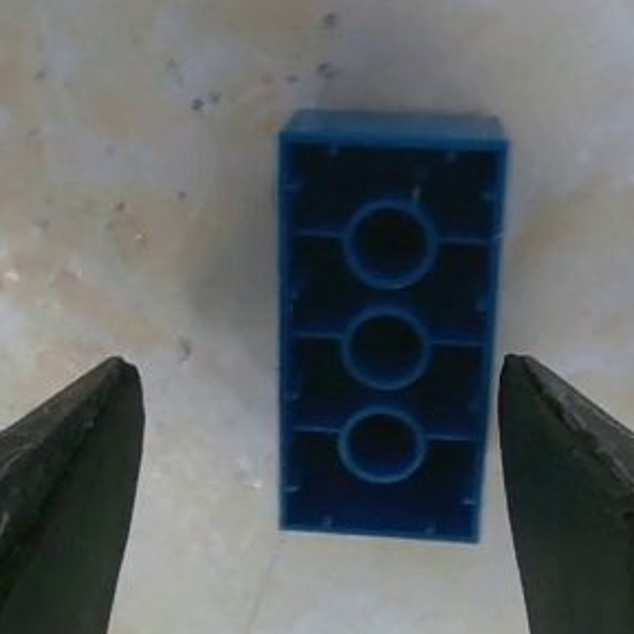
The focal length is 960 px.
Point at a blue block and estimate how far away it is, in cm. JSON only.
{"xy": [395, 177], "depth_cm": 13.5}
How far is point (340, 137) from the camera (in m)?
0.132
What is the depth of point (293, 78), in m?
0.150
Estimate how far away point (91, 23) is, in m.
0.150
